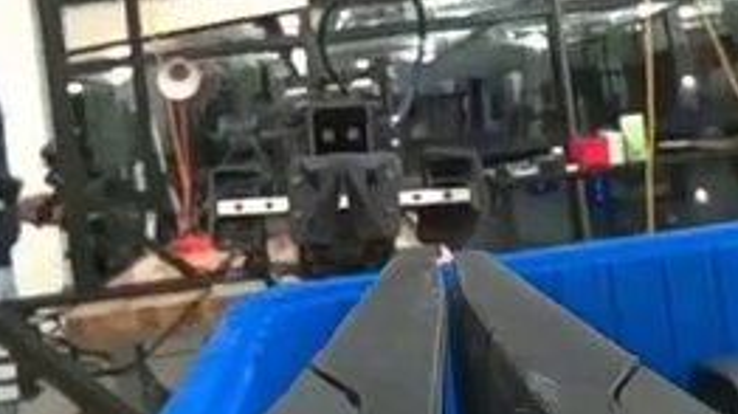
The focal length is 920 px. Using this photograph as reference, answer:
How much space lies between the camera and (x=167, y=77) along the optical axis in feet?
9.06

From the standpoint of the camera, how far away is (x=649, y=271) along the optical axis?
1.836 ft

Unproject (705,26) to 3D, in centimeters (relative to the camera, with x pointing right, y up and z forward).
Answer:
(178.3, 95.7, 477.8)

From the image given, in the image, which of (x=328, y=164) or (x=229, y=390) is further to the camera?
(x=328, y=164)

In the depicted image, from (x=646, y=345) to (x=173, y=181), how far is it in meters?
2.44

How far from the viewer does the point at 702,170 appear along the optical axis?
453.5 cm

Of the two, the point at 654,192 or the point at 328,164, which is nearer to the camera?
the point at 328,164

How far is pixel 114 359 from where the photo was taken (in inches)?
70.56

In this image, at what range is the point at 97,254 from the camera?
207.2 cm

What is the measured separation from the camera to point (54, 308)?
1.91 metres

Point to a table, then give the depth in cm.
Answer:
(145, 314), 176.6 cm

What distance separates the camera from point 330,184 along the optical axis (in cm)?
62.1

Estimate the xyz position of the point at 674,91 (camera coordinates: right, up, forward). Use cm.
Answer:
(161.0, 61.3, 478.7)

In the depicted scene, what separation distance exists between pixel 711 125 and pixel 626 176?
664 millimetres

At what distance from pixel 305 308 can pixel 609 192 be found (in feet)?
13.96

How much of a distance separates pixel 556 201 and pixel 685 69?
3.317ft

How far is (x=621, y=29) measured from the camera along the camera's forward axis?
4823 millimetres
